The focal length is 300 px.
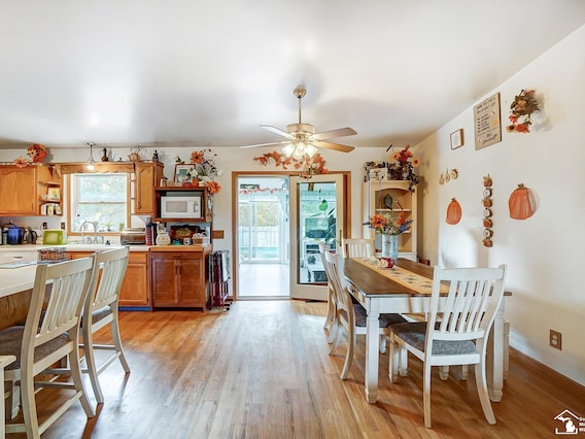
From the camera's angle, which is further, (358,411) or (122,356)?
(122,356)

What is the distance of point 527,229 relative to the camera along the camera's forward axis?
2.48 metres

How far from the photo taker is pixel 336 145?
2.84 meters

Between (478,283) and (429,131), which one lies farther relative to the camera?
(429,131)

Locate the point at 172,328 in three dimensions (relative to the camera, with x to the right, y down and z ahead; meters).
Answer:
(-1.35, 1.21, 3.34)

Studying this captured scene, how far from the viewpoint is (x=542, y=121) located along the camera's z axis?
7.66 feet

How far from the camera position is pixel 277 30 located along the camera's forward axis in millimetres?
1881

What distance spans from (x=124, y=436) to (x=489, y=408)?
211 centimetres

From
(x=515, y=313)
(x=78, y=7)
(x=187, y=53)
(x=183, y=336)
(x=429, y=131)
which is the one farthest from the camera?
(x=429, y=131)

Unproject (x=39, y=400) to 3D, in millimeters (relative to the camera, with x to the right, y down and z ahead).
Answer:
(-1703, 1216, 1996)

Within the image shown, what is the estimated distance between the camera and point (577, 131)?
6.76 ft

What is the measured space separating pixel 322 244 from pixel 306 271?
185cm

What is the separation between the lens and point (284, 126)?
359 centimetres

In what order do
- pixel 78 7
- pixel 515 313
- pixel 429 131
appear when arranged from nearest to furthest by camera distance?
1. pixel 78 7
2. pixel 515 313
3. pixel 429 131

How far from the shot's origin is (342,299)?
246 cm

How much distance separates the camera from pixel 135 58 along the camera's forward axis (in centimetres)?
216

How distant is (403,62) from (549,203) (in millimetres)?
1519

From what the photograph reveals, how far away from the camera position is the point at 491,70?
2.47m

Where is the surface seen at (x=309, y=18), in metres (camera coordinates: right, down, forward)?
(0.10, -1.19, 1.78)

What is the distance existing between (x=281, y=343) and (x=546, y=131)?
9.27 feet

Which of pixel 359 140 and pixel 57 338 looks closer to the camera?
pixel 57 338

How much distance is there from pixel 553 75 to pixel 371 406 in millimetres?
2652

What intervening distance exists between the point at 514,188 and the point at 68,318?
343 cm
